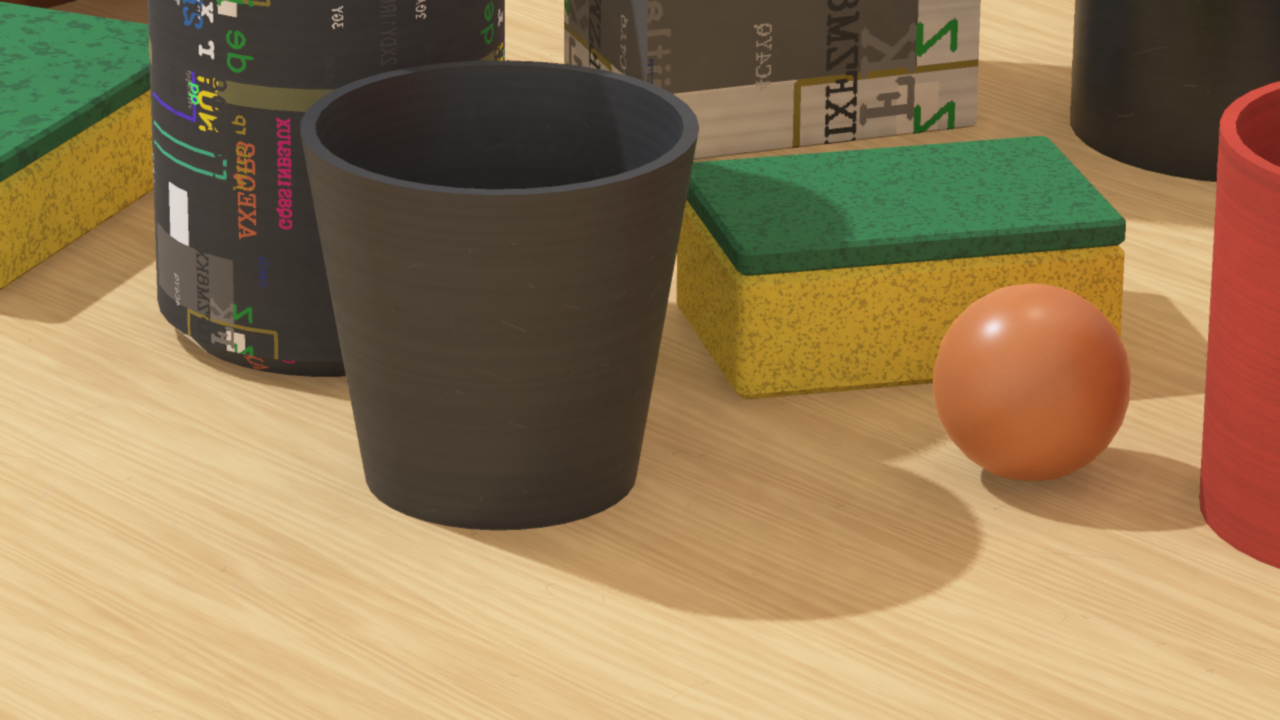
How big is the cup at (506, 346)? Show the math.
Real size ≈ 10.0 cm
Edges: (497, 60), (513, 529)
Size in pixels = √((513 − 497)² + (529 − 60)²) = 469 px
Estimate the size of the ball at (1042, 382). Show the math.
Real size ≈ 3.9 cm
Edges: (933, 382), (1130, 382)
Size in pixels = 1130 − 933 = 197 px
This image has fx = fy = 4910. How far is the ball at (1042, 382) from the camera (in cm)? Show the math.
Depth = focal length × real size ÷ size in pixels = 4910 × 3.9 ÷ 197 = 97.2 cm
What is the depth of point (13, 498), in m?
0.981
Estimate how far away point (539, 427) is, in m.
0.957
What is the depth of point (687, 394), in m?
1.033
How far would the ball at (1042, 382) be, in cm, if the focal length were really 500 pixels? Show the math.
Depth = focal length × real size ÷ size in pixels = 500 × 3.9 ÷ 197 = 9.9 cm
